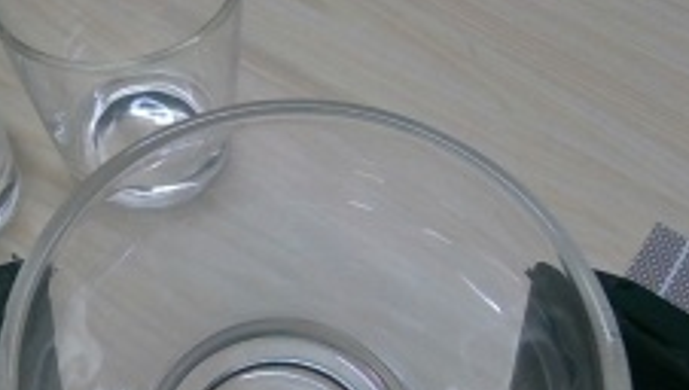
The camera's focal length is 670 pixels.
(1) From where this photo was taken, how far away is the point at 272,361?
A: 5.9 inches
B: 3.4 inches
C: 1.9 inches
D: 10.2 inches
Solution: A
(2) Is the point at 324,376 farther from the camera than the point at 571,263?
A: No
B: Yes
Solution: B
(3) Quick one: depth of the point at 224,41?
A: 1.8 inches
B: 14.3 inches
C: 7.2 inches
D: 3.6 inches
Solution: C
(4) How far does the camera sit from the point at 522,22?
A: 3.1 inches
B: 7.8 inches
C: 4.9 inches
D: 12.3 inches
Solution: D
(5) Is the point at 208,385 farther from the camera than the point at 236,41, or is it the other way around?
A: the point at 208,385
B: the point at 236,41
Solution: B
